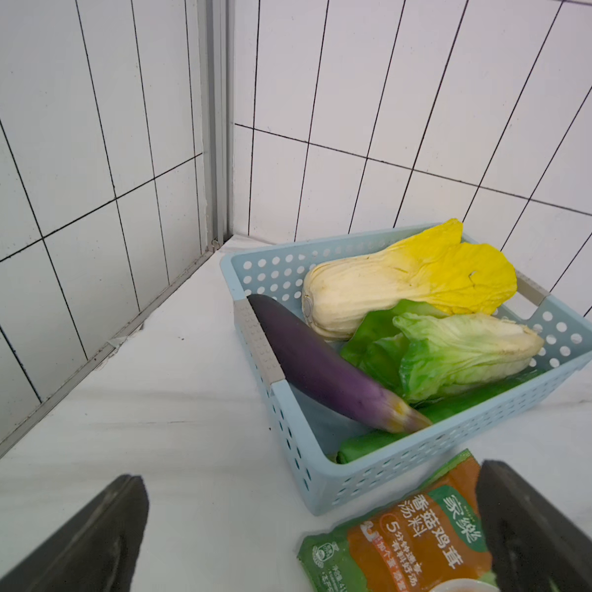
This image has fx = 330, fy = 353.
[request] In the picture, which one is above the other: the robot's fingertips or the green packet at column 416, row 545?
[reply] the robot's fingertips
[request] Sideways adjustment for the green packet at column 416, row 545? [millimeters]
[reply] right by 80 mm
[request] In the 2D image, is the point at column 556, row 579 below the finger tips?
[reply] yes
